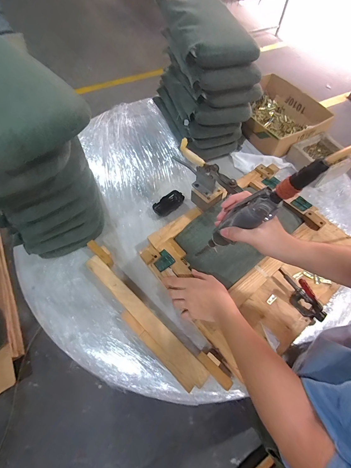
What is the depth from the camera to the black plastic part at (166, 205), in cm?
79.9
